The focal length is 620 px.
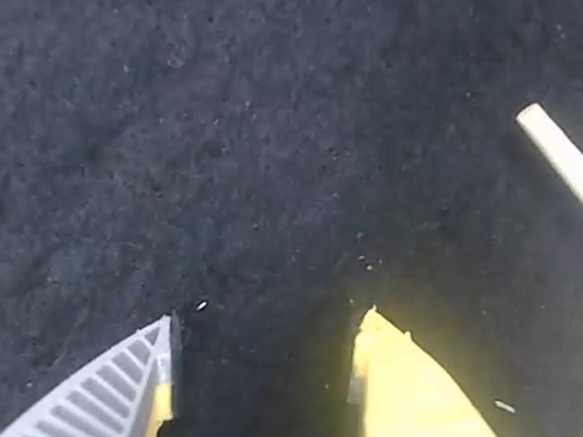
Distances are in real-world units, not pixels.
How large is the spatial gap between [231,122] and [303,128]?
1.4 centimetres

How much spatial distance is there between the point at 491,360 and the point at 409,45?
0.222ft

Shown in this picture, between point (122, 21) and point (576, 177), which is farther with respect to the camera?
point (576, 177)

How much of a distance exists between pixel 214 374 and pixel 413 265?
0.05 meters

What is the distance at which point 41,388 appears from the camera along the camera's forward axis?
11.5cm

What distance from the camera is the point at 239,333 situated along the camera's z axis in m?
0.12

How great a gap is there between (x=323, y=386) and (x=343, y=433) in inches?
0.44

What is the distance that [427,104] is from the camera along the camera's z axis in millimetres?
128

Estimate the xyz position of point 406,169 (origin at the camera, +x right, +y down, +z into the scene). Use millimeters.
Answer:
(23, -10, 128)

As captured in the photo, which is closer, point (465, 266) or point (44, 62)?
point (44, 62)

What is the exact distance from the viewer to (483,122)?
131 mm

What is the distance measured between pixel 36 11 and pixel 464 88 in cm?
8.3

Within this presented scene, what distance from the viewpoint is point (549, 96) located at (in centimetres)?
13.3

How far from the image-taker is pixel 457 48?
128 millimetres

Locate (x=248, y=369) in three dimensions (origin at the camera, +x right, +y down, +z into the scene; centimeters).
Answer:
(-0.9, 3.0, 12.4)

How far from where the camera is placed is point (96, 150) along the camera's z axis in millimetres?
114

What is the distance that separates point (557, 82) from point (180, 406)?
10.1cm

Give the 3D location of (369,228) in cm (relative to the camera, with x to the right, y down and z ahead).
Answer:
(1.6, 0.2, 12.7)

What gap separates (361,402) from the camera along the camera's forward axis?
108 millimetres

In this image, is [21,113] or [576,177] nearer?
[21,113]

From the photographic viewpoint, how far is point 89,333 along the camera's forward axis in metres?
0.12
